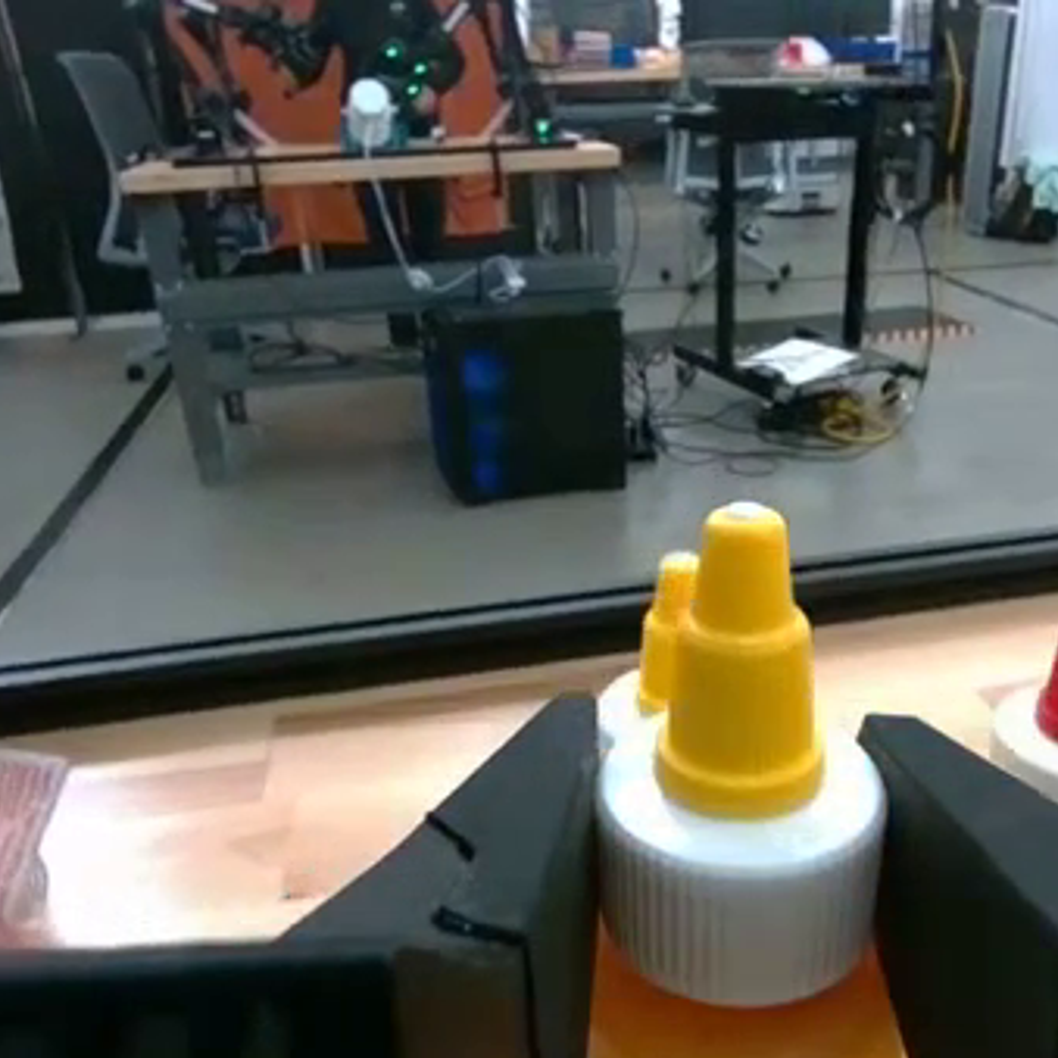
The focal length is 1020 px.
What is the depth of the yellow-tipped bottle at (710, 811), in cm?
9.0
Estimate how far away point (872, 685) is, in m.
0.34
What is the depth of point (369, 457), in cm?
296.4
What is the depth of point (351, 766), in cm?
30.7
